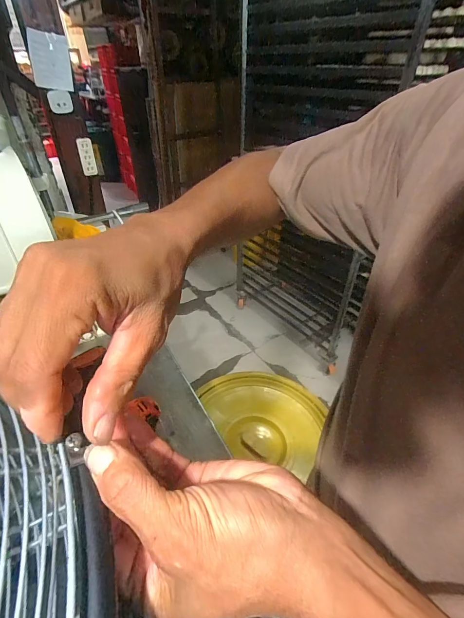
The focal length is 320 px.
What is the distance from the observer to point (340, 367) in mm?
1618

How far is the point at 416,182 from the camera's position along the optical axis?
0.693 ft

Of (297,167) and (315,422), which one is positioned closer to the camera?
(297,167)

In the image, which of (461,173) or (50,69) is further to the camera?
(50,69)

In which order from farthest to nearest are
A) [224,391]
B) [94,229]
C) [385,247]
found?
[224,391]
[94,229]
[385,247]

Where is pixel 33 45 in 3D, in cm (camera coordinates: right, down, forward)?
(-51.4, -68.0, 78.0)

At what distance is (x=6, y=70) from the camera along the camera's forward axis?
3.005 feet

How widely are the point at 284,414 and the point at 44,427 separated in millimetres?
819

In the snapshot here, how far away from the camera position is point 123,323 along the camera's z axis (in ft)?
0.538

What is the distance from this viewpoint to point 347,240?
31.8cm

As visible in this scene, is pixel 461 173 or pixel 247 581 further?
pixel 461 173

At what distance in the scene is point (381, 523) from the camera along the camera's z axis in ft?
0.812

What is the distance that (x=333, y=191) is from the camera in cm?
27.5

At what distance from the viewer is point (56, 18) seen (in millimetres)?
789

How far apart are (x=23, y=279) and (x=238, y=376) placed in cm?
86.4

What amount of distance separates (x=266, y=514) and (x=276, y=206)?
0.887ft

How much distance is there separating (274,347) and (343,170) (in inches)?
60.71

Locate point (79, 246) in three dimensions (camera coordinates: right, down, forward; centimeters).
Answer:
(-7.4, -3.0, 15.1)

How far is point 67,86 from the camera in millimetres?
855

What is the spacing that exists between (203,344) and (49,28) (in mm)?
1379

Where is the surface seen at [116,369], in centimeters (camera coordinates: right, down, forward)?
(-5.8, 3.0, 15.8)

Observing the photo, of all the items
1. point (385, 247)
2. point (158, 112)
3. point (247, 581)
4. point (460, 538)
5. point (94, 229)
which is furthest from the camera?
point (158, 112)

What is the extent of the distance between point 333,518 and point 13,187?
712 millimetres
